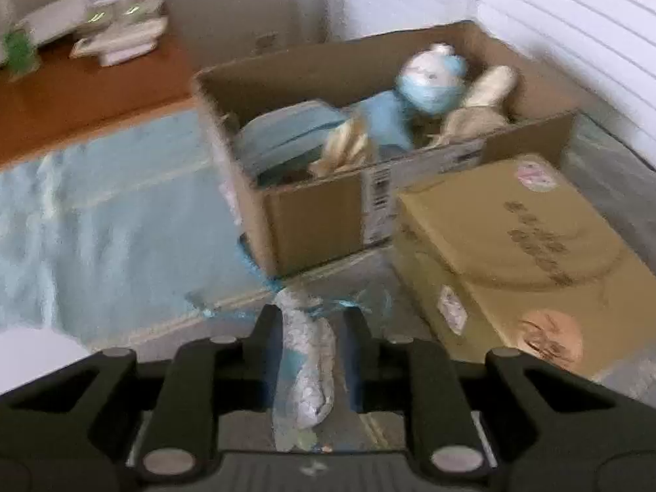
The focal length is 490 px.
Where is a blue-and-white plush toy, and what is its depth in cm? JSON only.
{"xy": [429, 81], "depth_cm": 33.7}
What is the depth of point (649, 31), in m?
0.31
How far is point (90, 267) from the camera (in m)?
0.29
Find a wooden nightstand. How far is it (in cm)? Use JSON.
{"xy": [68, 102], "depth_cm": 54.8}
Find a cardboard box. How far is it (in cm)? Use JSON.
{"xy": [502, 253], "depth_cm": 20.7}
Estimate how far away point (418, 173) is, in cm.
25.6
